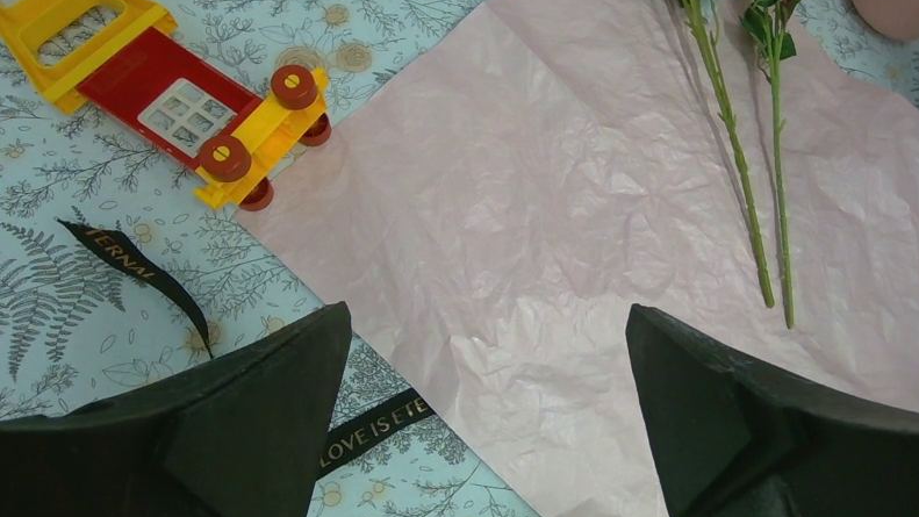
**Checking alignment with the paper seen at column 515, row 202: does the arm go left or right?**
Right, judging by the image.

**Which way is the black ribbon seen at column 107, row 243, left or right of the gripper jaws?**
Going by the photo, left.

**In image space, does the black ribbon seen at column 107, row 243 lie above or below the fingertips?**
In the shot, the black ribbon seen at column 107, row 243 is above the fingertips.

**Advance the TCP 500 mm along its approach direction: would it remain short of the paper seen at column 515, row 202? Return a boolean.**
false

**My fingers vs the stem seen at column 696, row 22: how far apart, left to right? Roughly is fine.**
Roughly 19 cm to the right for the stem seen at column 696, row 22.

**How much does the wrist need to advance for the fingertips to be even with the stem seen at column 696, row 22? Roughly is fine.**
38 cm ahead.

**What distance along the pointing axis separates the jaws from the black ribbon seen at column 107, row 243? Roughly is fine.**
About 13 cm, forward only.

